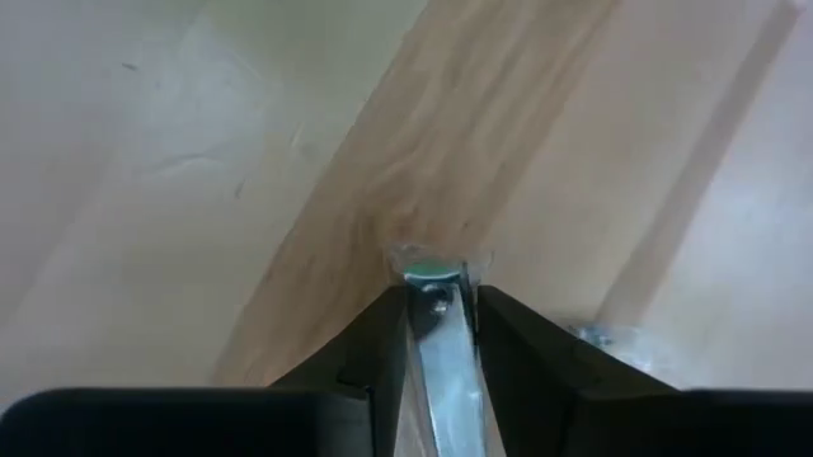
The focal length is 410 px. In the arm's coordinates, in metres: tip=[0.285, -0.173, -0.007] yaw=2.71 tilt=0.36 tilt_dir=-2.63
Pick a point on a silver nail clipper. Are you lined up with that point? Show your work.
Silver nail clipper: at (432, 272)
Where the gripper would land: (447, 304)
Offset right in the image ≈ -0.006 m
Offset up in the image ≈ 0.010 m
Image right, in the arm's axes = (cos(yaw), sin(yaw)) = (cos(2.71), sin(2.71)) = (-0.908, 0.418)
Image up, in the arm's axes = (-sin(yaw), cos(yaw)) = (-0.418, -0.908)
Move = offset right × image right + offset up × image up = -0.006 × (-0.908, 0.418) + 0.010 × (-0.418, -0.908) = (0.001, -0.012) m
Goal = tip + move = (0.285, -0.173) + (0.001, -0.012) = (0.286, -0.185) m
Distance to move = √(0.001² + (-0.012)²) = 0.012 m
Lined up (within 0.02 m)? 0.012 < 0.02, so yes
